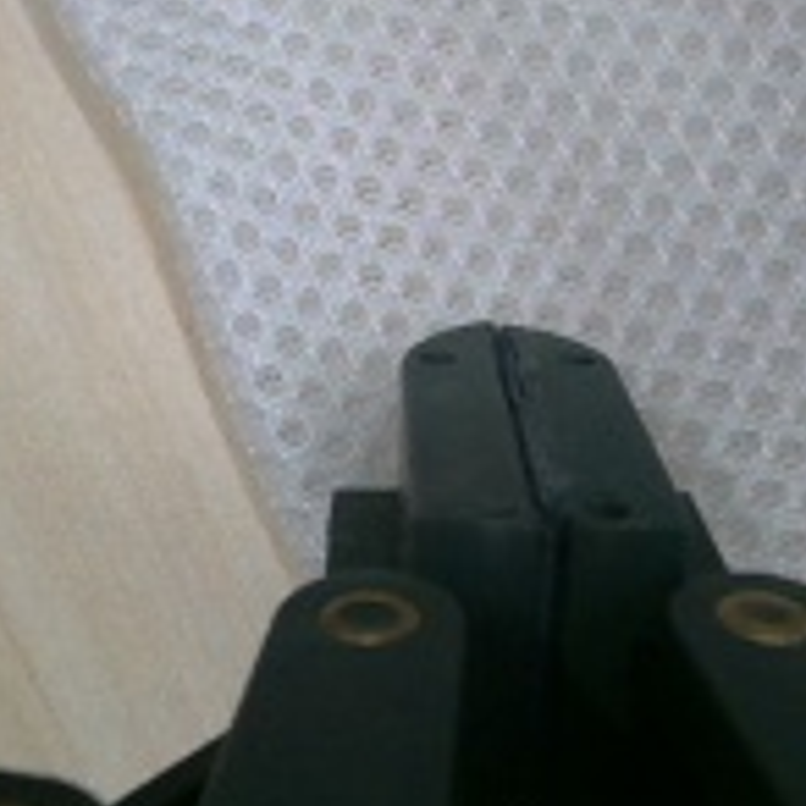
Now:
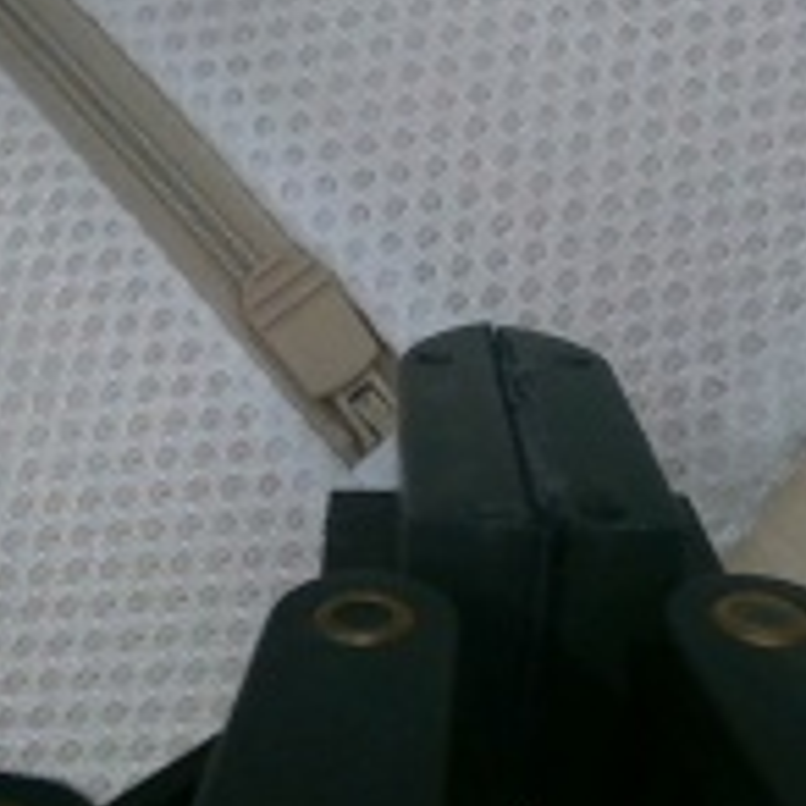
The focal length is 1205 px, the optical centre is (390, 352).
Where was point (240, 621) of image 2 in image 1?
out of view
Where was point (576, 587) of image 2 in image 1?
on the gripper
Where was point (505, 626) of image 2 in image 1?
on the gripper
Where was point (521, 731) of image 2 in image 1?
on the gripper
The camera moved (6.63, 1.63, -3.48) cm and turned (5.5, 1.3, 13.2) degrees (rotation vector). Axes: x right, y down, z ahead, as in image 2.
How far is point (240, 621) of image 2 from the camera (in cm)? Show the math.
Same point in image 1: out of view, so can't triangulate
Estimated depth ≈ 13.5 cm
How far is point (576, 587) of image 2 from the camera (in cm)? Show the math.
Same point in image 1: it moves with the camera, so can't triangulate
Estimated depth ≈ 7.0 cm
